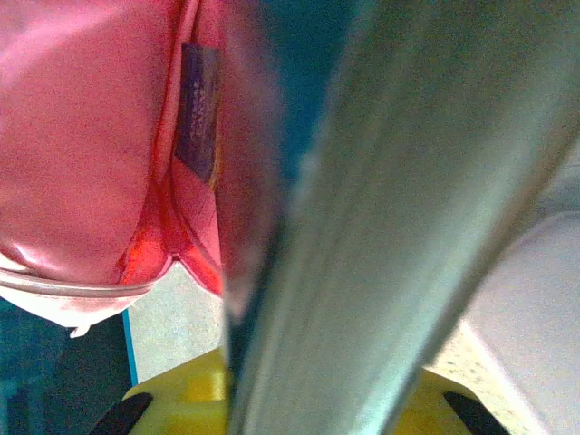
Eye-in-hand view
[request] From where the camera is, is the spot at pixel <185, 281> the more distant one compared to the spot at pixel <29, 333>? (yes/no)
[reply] no
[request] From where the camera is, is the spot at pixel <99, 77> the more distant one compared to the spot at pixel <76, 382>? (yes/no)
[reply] no
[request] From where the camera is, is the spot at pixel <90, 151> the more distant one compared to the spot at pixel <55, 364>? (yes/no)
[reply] no
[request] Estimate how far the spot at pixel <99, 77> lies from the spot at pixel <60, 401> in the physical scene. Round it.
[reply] around 0.88 m
